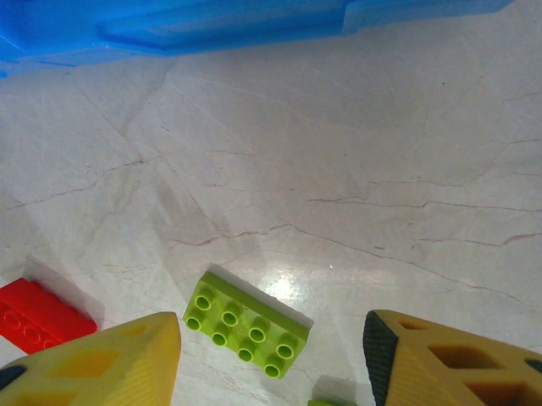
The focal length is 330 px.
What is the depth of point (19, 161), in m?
0.196
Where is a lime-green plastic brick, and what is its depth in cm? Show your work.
Pixel: (266, 338)
Edges: (192, 296), (296, 356)
Size in pixels = √((296 - 192)² + (356 - 296)²) = 120 px
Actual size ≈ 6.0 cm
Depth = focal length · actual size / size in pixels = 330 · 6.0 / 120 = 16.5 cm
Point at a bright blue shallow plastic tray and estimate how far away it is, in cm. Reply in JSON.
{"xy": [44, 33], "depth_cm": 10.3}
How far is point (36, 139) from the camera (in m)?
0.187
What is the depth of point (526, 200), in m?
0.128
